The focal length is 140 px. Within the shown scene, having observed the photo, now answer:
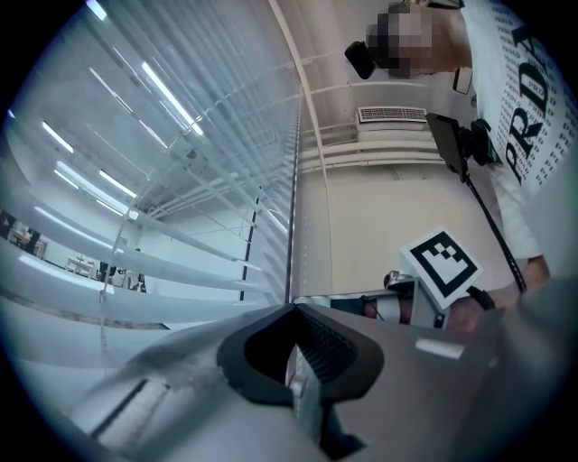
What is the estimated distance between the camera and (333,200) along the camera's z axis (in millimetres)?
1722

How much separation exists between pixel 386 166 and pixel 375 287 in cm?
182.4

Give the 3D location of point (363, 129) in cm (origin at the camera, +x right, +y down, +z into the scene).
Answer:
(87.1, -126.3, 132.0)

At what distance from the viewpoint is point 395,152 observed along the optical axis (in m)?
1.346

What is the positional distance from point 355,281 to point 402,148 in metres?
1.789

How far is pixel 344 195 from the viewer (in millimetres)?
1725

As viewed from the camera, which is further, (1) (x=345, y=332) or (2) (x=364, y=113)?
(2) (x=364, y=113)

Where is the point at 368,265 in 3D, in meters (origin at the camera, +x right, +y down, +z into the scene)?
(0.810, 0.358, 1.327)

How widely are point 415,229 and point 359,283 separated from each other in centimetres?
99.6

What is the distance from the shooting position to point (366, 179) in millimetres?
1770

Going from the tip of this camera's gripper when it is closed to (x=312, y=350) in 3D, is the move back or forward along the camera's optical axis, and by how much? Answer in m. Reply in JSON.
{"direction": "back", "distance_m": 0.030}

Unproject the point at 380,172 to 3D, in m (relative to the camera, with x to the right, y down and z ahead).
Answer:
(1.344, -0.909, 1.764)

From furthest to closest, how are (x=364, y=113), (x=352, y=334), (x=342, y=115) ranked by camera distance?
(x=342, y=115) > (x=364, y=113) > (x=352, y=334)

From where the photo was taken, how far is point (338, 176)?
6.192ft

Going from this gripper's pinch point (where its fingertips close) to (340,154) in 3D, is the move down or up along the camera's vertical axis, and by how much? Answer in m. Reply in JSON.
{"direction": "up", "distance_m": 1.045}

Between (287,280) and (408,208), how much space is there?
2037 millimetres

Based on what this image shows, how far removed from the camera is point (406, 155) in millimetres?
1310

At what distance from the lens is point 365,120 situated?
1.203 meters

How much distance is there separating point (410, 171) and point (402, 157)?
0.556m

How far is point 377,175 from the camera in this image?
1.755m

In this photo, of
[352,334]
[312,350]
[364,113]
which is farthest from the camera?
[364,113]

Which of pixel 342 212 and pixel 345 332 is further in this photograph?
pixel 342 212

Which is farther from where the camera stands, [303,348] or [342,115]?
[342,115]

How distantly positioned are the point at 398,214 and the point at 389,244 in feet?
1.495

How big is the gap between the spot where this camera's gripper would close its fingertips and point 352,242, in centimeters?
150.2

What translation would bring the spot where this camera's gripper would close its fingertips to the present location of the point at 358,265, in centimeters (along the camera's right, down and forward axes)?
(69.3, 30.3, 123.7)

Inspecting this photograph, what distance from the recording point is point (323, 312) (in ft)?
0.279
